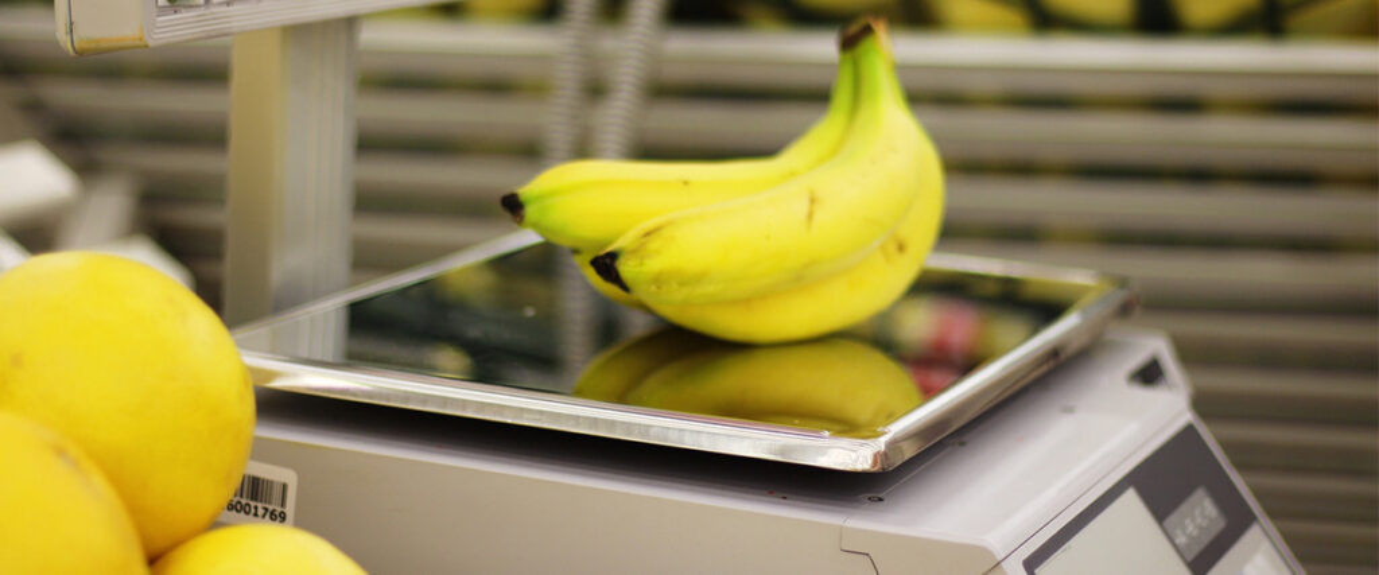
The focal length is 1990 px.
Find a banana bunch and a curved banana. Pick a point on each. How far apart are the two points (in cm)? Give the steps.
Banana bunch: at (762, 217), depth: about 79.2 cm
Curved banana: at (668, 185), depth: about 84.7 cm
Gap in the image plane: about 4.1 cm
Depth gap = 84.7 - 79.2 = 5.5 cm
Total distance = sqrt(gap in the image plane^2 + depth gap^2) = sqrt(4.1^2 + 5.5^2) = 6.9 cm
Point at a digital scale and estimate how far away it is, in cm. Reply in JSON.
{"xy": [741, 490], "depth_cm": 71.8}
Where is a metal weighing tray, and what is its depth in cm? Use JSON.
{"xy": [573, 342], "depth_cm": 87.5}
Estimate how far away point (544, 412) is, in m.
0.740
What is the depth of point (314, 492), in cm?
75.1
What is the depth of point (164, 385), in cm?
60.6
